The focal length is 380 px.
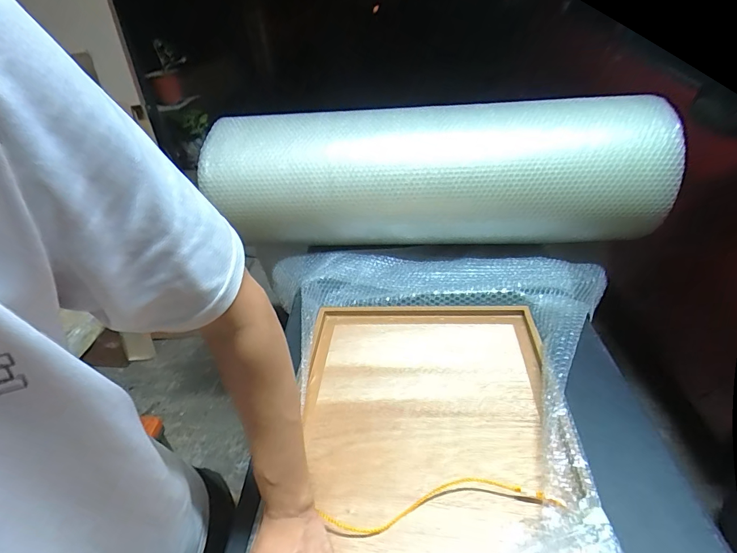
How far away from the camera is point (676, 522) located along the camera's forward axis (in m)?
0.465

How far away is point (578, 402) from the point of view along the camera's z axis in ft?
1.938

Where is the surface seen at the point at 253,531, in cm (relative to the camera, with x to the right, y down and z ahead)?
(-14.2, 31.6, 47.2)

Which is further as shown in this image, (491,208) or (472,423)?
(491,208)

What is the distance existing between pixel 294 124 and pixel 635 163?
2.381 feet

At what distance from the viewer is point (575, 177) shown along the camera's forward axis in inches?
30.46

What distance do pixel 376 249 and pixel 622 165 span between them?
1.782ft

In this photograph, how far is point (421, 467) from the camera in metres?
0.522

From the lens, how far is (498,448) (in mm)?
534

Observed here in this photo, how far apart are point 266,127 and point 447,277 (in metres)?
0.537

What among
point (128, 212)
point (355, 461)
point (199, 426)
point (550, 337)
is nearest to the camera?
point (128, 212)

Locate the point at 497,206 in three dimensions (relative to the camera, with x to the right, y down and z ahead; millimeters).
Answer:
(273, -148, 806)

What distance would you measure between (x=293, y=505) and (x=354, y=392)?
230 mm

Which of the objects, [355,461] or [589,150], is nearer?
[355,461]

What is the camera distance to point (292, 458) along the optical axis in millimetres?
408

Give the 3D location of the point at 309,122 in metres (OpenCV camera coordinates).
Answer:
(-0.137, -0.362, 0.892)

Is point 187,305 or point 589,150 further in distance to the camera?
point 589,150

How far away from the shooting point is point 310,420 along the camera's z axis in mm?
599

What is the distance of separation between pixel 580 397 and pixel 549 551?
25.0 cm

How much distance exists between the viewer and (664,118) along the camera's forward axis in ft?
2.532

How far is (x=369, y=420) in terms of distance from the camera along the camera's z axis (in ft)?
1.926

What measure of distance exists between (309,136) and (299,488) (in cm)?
70.1

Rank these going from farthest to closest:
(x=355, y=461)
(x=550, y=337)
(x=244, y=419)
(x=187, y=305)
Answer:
1. (x=550, y=337)
2. (x=355, y=461)
3. (x=244, y=419)
4. (x=187, y=305)
